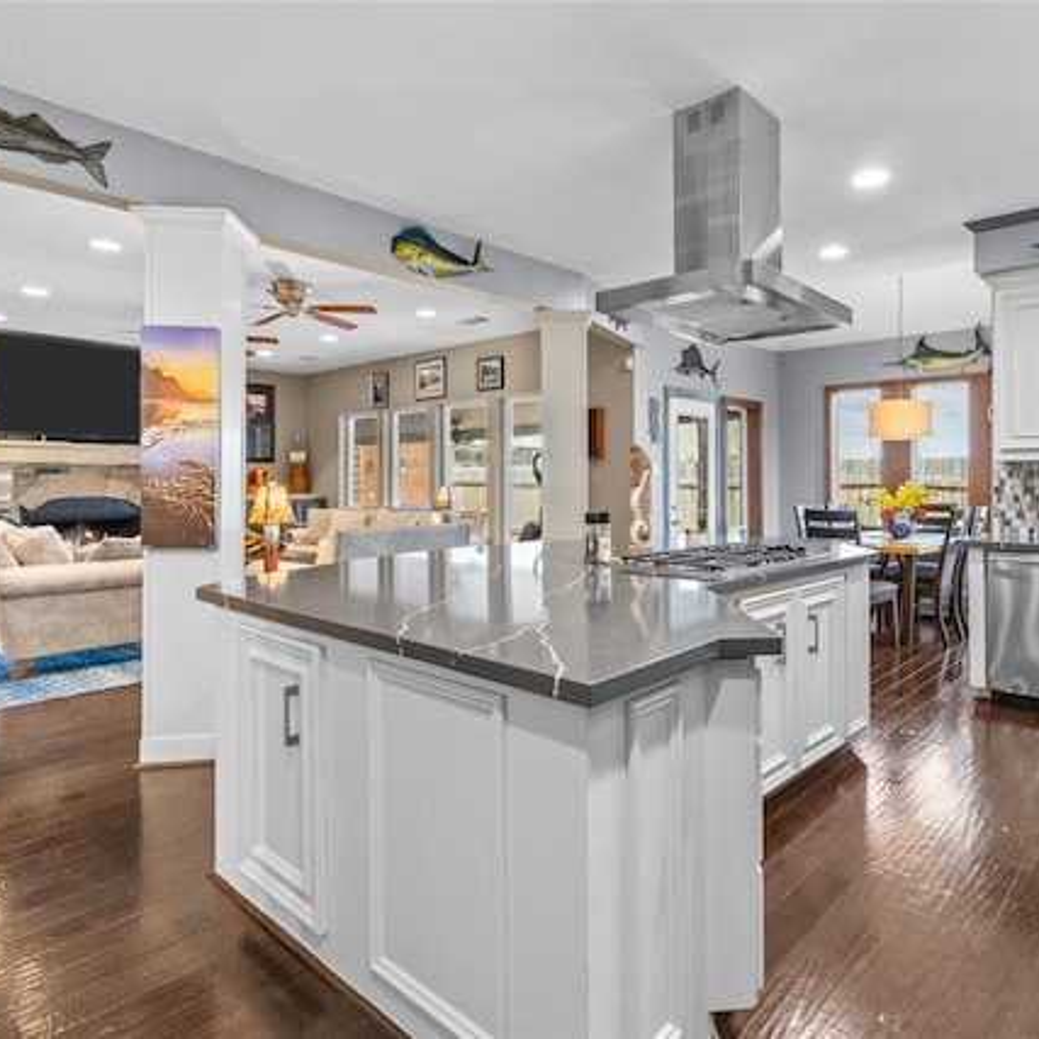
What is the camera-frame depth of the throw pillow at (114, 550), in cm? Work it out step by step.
Edges: (87, 553), (142, 549)
Real size across the view ≈ 36.2 cm
Size in the image = √((142 − 87)² + (553 − 549)²) = 55 px
Focal length ≈ 770 px
Distance from the camera = focal length × real size / size in the image = 770 × 36.2 / 55 = 506.8 cm
